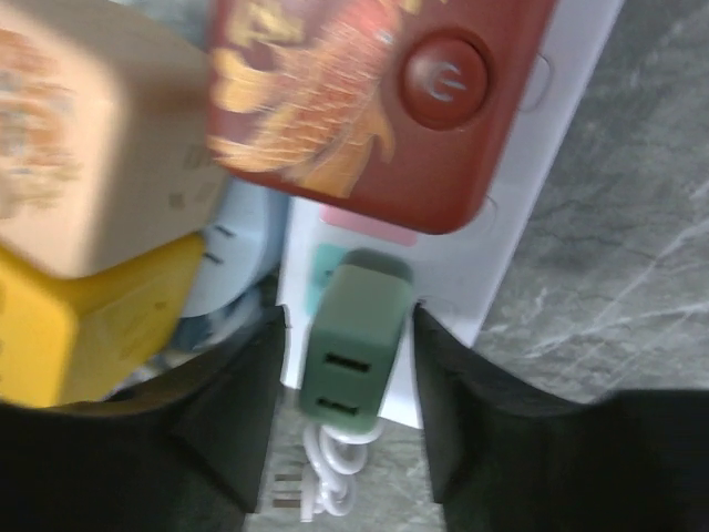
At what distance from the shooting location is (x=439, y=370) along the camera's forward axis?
0.091 metres

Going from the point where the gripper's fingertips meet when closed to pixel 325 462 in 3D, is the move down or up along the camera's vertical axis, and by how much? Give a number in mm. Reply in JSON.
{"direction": "down", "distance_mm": 79}

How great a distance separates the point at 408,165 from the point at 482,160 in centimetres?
1.3

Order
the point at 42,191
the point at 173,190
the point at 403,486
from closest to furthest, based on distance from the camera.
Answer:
the point at 42,191, the point at 173,190, the point at 403,486

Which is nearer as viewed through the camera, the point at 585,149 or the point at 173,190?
the point at 173,190

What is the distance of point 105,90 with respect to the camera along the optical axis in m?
0.087

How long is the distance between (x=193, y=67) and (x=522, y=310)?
15.3 cm

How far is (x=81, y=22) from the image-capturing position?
94 mm

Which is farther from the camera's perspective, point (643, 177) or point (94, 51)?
point (643, 177)

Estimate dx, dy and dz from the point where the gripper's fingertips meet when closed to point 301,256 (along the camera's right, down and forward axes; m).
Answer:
(-0.017, -0.021, 0.012)

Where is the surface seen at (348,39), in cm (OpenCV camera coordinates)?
(-0.2, -3.6, 7.0)

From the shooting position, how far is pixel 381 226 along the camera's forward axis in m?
0.149

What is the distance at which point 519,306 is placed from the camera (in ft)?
0.611

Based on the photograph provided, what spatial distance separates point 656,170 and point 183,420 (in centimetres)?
16.4

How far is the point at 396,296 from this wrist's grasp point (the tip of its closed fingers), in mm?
23

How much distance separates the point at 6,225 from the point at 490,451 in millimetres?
119

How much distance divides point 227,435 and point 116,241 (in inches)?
2.31

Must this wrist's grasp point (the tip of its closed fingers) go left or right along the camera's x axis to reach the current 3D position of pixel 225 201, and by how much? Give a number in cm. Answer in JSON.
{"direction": "left", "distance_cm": 4.3}

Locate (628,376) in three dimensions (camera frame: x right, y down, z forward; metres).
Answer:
(0.117, 0.049, 0.190)

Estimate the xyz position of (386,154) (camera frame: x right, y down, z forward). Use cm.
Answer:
(0.4, -1.9, 7.7)

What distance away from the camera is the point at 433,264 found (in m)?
0.152

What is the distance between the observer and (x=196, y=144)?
0.117 meters

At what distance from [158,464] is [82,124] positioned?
7.2 cm

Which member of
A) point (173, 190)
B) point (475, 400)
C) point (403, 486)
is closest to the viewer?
point (475, 400)

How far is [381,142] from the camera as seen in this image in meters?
0.077

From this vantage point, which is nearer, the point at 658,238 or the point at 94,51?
the point at 94,51

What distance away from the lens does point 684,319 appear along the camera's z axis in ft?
0.565
